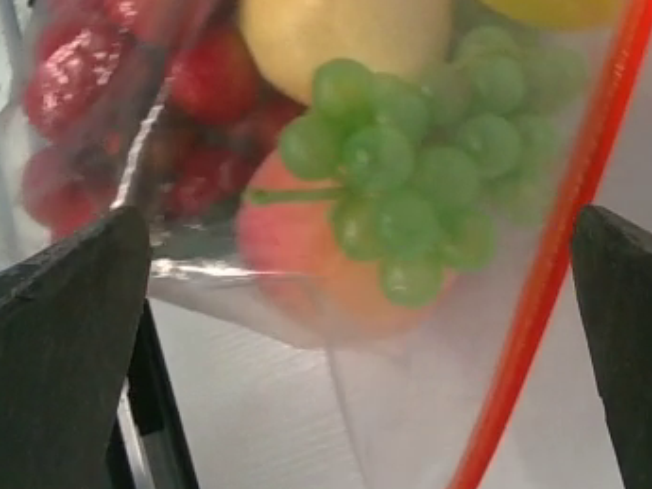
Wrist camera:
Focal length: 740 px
the red-orange zip strip @ column 611, row 97 L/R:
Right
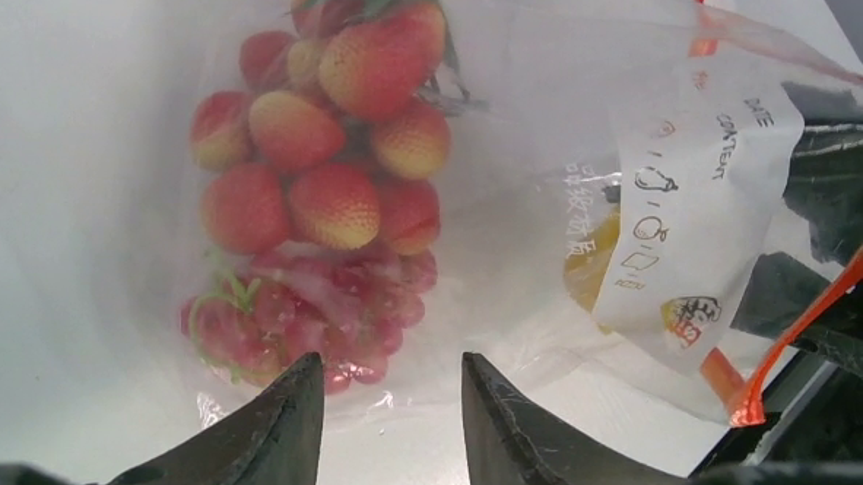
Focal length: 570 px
the white label @ column 708, row 136 L/R:
Right
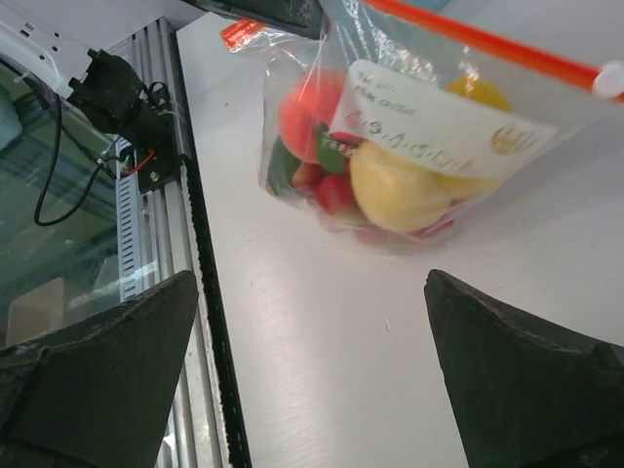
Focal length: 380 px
the red-orange zip strip @ column 575, row 73 L/R:
Right
